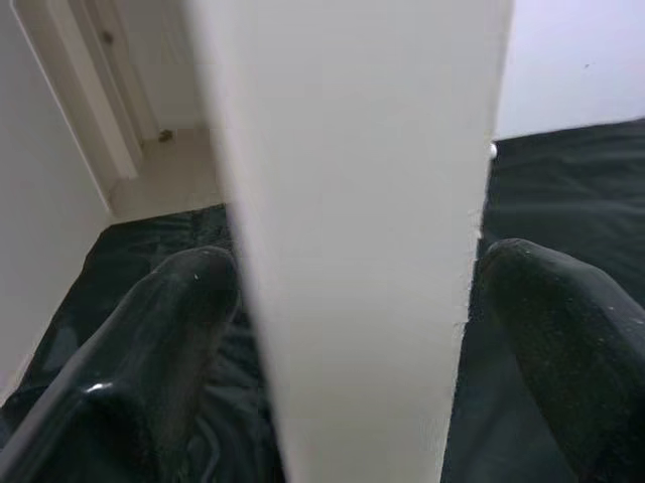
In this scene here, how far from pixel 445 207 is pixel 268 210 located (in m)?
0.03

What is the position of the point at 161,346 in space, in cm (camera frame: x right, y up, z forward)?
(-2.6, -1.6, 6.3)

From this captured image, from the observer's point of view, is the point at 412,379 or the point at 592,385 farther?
the point at 412,379

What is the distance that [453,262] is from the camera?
0.253ft

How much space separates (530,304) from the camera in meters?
0.08

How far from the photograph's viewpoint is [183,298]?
73 mm

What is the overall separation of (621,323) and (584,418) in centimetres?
1.6

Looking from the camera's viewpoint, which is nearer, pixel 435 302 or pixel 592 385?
pixel 592 385

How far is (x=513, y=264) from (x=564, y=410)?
0.03m

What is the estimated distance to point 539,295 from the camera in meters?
0.08

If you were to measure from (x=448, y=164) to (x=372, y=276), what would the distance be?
0.03m

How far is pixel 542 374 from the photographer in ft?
0.25

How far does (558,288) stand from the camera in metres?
0.07

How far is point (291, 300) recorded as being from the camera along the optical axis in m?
0.08

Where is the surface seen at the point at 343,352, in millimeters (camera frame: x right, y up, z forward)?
(4, -25, 93)

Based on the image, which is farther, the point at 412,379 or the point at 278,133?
the point at 412,379

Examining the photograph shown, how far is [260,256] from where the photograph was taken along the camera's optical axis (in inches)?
2.98

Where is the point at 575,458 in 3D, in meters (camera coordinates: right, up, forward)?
(0.041, -0.035, 0.066)

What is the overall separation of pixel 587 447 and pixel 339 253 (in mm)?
52

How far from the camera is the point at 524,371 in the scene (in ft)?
0.27
